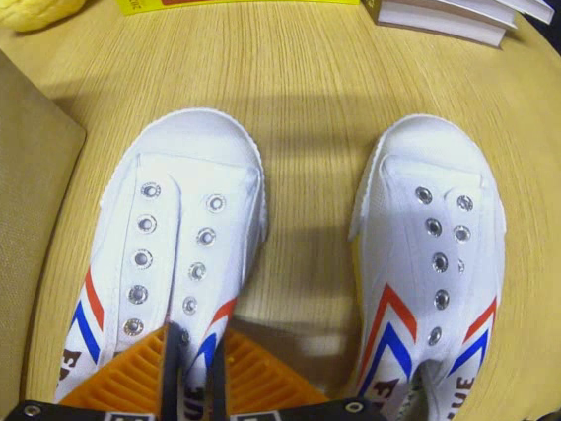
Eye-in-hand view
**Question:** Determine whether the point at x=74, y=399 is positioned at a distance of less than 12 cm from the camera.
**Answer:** Yes.

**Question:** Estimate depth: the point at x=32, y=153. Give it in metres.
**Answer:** 0.153 m.

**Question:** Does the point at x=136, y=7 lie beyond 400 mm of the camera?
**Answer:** No.

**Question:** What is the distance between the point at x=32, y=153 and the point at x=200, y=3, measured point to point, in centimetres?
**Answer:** 25.2 cm.

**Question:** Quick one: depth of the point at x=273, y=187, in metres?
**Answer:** 0.200 m.

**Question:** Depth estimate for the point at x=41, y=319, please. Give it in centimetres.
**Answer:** 16.5 cm.

